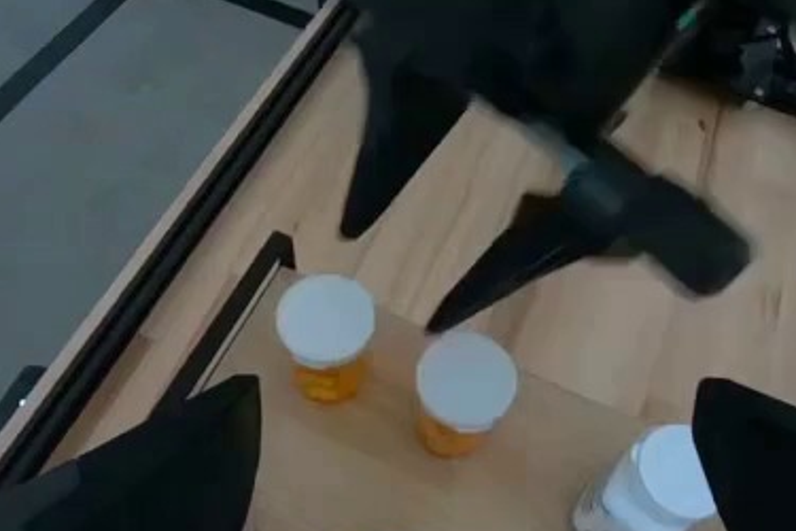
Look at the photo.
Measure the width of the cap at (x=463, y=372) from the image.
~4cm.
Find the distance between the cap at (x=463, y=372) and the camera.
~31cm.
